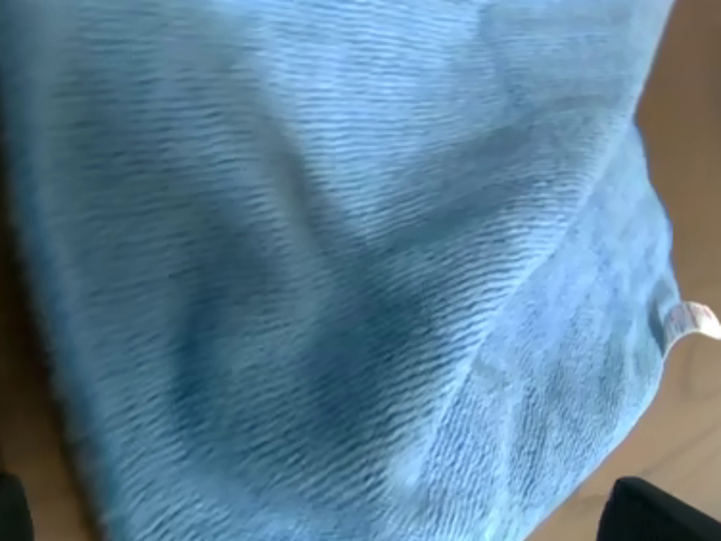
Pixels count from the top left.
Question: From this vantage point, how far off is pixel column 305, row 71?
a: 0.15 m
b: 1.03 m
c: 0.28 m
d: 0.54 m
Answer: a

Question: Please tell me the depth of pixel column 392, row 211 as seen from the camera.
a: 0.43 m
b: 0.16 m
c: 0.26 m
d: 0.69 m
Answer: b

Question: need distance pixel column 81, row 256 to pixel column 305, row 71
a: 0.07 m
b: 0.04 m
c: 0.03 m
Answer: a

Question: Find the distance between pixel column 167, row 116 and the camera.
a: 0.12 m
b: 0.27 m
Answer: a

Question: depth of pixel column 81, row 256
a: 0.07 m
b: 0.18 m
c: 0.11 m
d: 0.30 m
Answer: c

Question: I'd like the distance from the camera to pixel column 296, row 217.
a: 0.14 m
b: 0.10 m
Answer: a

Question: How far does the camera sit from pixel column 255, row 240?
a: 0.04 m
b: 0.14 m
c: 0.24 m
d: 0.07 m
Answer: b

